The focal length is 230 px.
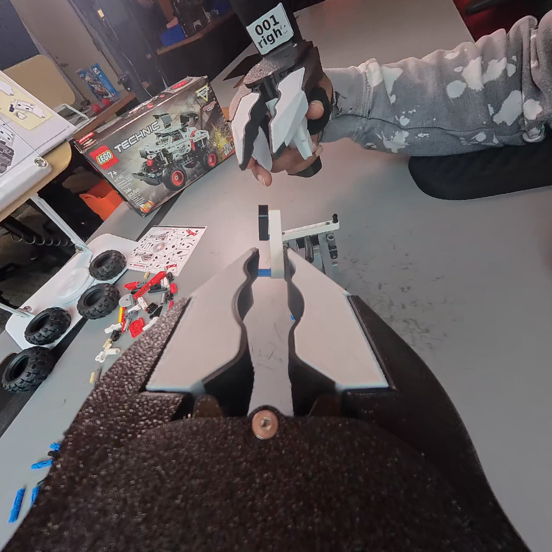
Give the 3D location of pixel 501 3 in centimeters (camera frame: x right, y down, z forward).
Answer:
(52.1, -62.9, 53.5)

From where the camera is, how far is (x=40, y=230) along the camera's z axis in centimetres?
212.2

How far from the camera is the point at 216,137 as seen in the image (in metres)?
0.495

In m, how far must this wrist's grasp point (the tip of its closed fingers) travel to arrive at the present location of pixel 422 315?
0.167

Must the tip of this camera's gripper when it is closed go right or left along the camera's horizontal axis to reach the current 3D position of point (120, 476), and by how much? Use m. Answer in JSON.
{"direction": "left", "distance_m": 0.029}

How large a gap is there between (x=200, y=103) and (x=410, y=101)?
37.1cm

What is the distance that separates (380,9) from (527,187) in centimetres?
96.5

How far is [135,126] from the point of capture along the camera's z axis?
0.402 metres

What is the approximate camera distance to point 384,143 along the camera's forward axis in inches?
12.26

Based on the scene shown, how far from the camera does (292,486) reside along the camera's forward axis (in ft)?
0.141

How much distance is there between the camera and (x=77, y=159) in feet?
5.045

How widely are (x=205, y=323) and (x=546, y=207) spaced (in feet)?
1.213

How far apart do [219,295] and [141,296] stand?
311 millimetres

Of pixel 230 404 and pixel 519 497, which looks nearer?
pixel 519 497

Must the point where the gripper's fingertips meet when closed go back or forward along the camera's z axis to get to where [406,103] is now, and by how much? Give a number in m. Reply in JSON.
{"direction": "forward", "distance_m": 0.127}

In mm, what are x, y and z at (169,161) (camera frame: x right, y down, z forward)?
(-211, -227, 458)

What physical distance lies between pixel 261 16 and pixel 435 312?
327mm

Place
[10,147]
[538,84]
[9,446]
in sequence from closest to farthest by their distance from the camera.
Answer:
[538,84]
[9,446]
[10,147]

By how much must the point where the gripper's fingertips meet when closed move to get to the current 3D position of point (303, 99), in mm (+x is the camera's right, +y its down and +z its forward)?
(23, -133, 41)

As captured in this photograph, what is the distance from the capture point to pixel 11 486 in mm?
238

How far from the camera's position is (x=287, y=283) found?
12.6 centimetres

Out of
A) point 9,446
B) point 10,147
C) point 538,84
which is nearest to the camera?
point 538,84

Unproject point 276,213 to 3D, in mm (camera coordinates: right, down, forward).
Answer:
(1, -44, 163)

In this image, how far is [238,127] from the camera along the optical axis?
210mm

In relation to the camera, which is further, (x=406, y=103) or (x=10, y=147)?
(x=10, y=147)

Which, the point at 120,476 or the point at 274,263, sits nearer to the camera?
the point at 120,476

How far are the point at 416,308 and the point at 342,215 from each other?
0.162 meters
